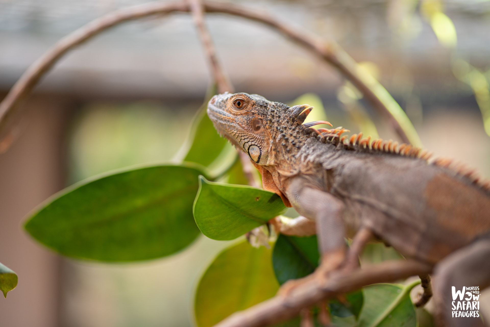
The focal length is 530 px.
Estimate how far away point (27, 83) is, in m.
0.560
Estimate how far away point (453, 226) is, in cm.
35.2
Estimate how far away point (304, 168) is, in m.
0.405
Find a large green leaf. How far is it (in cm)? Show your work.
Pixel: (122, 216)
Endpoints: (30, 232), (193, 201)
Apparent size = √((193 - 30)² + (232 - 201)²) = 166 px
Actual size ≈ 15.5 cm
Depth = focal length · actual size / apparent size = 530 · 15.5 / 166 = 49.5 cm
